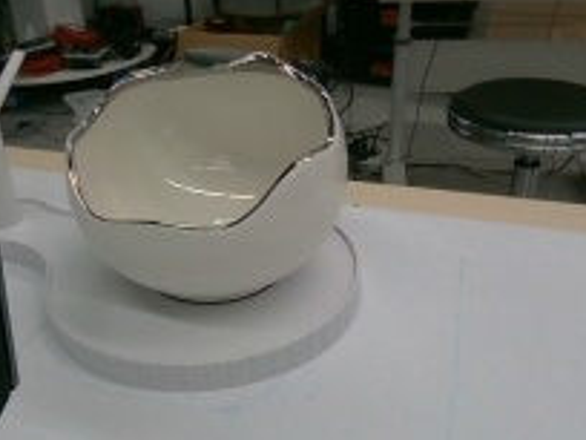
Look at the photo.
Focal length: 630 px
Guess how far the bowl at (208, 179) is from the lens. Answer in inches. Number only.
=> 13.2
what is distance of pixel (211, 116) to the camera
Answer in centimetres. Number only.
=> 32.7
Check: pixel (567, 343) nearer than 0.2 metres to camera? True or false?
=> False.
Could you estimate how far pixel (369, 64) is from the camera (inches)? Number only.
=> 105.1
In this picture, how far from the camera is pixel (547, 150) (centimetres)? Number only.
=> 113.4
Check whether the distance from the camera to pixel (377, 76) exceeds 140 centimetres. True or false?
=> True.
